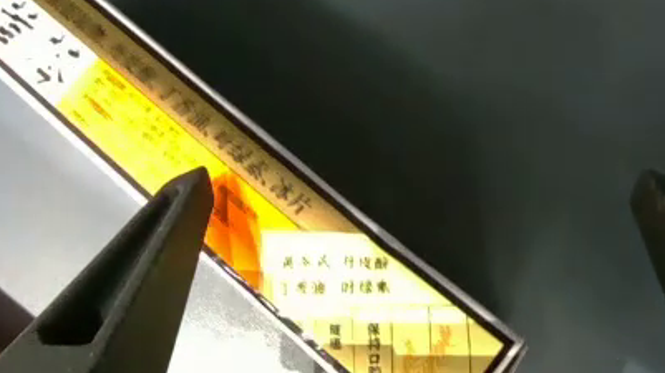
Input: Range to the spot at (x=430, y=257) (m)? No need to be exact.
Output: 0.18 metres
Input: From where the camera sits, does the spot at (x=38, y=216) lie nearer than the spot at (x=153, y=224)? Reply YES or NO.
Output: NO
Input: Estimate the distance that separates the spot at (x=334, y=43) and the spot at (x=430, y=257). Answer in m. No need to be exact.
Output: 0.09 metres
